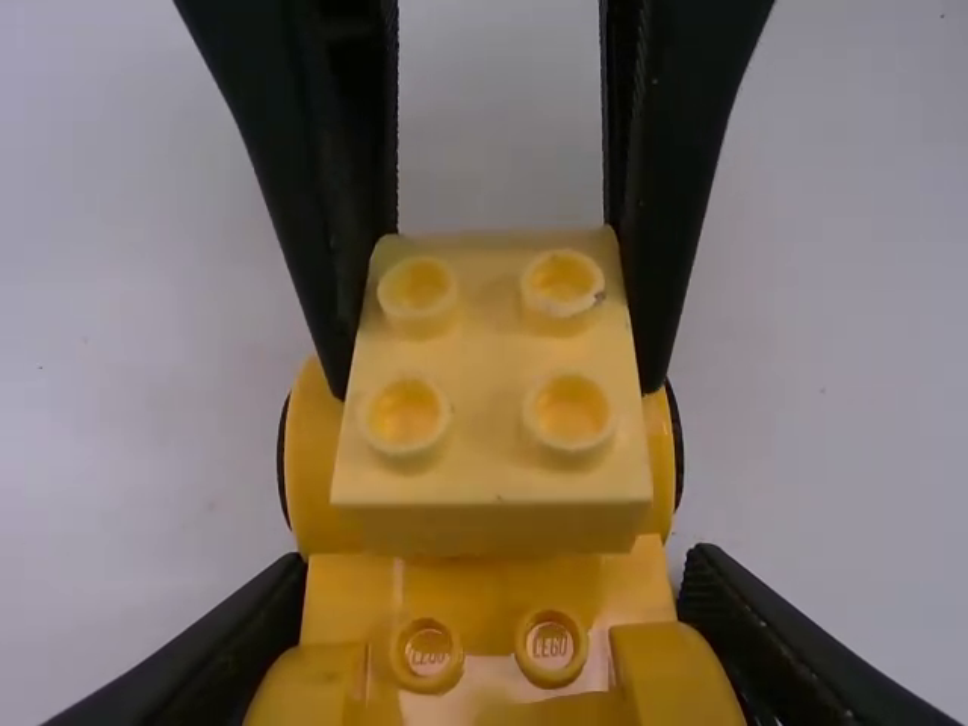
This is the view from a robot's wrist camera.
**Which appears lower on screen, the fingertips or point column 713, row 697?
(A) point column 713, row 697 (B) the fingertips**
(A)

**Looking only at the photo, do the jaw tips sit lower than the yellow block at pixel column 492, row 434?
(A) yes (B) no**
(A)

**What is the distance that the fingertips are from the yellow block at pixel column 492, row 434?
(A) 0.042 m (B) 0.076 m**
(A)

